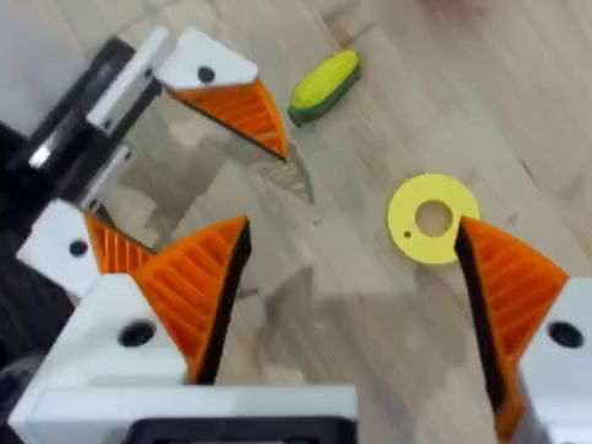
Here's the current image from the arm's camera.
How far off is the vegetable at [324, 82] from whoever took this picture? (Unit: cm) Roughly 43.3 centimetres from the viewpoint.
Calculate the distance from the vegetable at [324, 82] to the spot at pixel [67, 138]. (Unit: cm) 23.9 centimetres
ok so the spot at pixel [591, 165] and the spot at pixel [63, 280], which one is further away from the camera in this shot That would be the spot at pixel [591, 165].
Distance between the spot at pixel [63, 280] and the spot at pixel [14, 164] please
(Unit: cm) 7.1 centimetres or so.
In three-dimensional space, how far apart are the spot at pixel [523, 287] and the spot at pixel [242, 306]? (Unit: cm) About 33.3 centimetres, straight-line.
